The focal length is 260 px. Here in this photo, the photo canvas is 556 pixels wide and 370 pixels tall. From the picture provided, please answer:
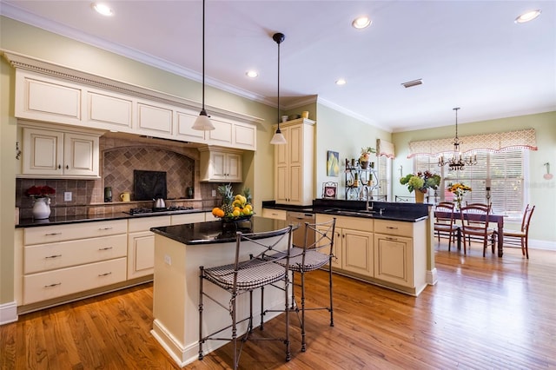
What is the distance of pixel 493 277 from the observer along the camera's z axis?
355 centimetres

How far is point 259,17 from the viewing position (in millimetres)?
2502

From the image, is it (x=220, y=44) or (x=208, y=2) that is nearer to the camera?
(x=208, y=2)

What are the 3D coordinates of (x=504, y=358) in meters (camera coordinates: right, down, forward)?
(1.67, 1.28, 1.91)

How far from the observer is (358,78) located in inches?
154

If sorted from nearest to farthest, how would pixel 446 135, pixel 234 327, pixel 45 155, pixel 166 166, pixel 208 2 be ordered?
pixel 234 327, pixel 208 2, pixel 45 155, pixel 166 166, pixel 446 135

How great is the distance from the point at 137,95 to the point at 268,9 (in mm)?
1896

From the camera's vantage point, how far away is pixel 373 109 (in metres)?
5.49

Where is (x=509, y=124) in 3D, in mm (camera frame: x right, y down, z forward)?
(5032, -1312, 5602)

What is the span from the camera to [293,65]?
3.47 meters

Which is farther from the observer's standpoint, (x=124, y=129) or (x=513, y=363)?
(x=124, y=129)

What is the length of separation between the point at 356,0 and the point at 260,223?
220 cm

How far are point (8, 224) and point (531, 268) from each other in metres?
6.57

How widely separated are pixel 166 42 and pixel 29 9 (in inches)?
46.4

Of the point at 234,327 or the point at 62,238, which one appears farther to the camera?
the point at 62,238

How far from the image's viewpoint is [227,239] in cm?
187

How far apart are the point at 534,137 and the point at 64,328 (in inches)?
317

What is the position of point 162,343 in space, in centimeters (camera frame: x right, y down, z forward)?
(-91, 126, 205)

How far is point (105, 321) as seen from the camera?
2389 millimetres

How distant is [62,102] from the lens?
2.66 meters

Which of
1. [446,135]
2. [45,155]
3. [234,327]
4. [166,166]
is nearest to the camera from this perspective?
[234,327]

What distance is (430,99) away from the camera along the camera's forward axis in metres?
4.79

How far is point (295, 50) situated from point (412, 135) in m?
5.19
